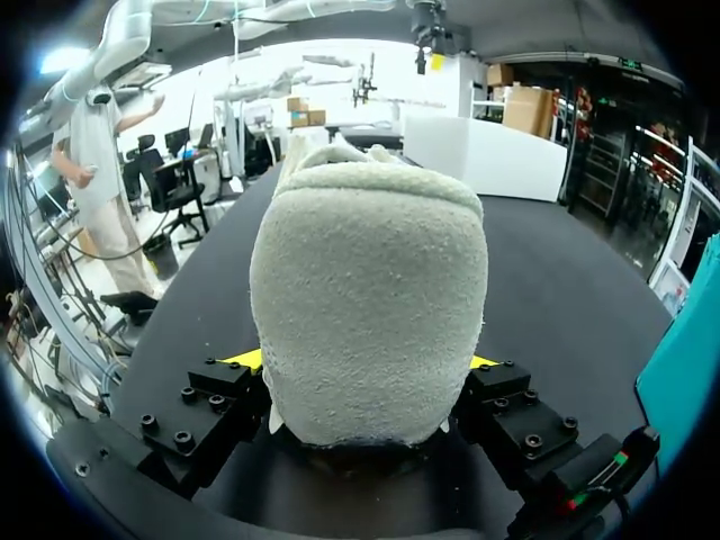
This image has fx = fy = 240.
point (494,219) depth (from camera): 31.0 cm.
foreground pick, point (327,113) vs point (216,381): Point (216,381).
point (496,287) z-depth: 18.9 cm.
